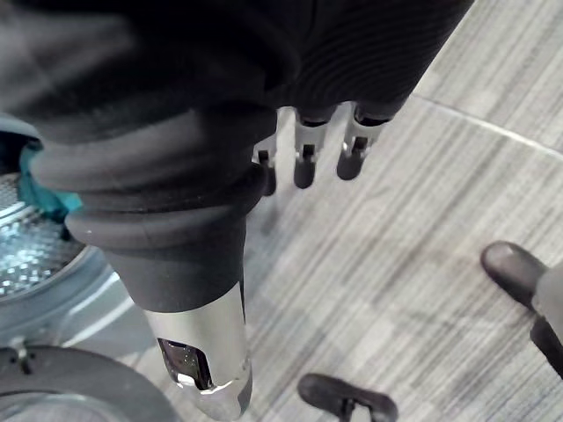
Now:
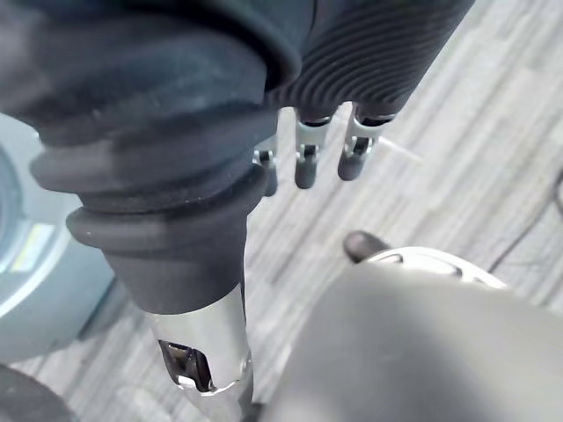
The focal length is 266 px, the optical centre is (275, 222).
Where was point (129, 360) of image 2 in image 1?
hidden
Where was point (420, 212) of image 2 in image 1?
out of view
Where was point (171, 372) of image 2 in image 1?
on the gripper
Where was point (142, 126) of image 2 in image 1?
on the gripper
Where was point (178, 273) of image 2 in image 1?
on the gripper
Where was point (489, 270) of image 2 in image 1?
out of view
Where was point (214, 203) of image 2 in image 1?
on the gripper
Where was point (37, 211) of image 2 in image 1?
hidden
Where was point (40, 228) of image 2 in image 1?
hidden
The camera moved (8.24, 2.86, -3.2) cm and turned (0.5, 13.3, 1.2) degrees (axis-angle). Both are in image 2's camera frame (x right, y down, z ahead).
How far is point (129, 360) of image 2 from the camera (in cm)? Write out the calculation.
In image 1: hidden, so can't triangulate
Estimated depth ≈ 66.2 cm
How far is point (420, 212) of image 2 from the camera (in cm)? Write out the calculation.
In image 1: out of view, so can't triangulate
Estimated depth ≈ 58.5 cm
